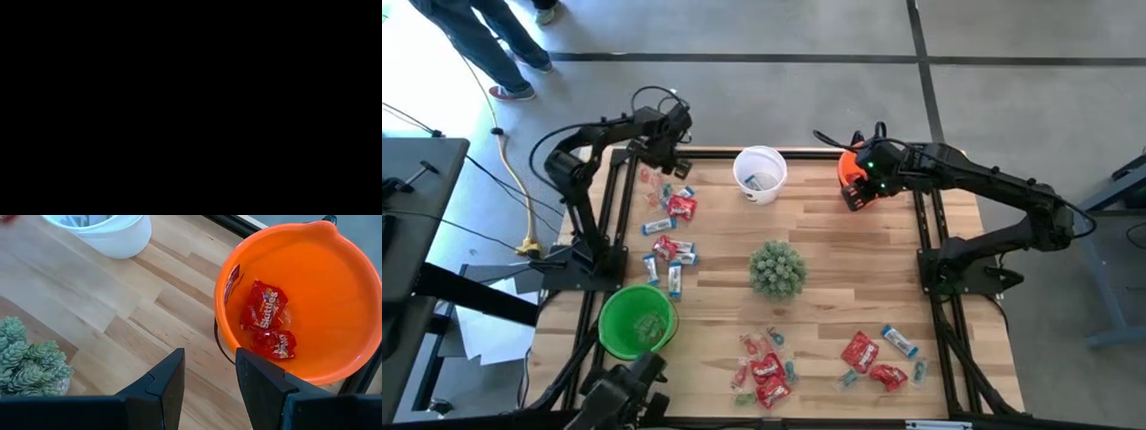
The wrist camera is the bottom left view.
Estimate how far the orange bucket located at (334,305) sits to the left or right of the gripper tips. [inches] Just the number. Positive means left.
-6.3
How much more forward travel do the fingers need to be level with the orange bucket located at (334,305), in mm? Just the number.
134
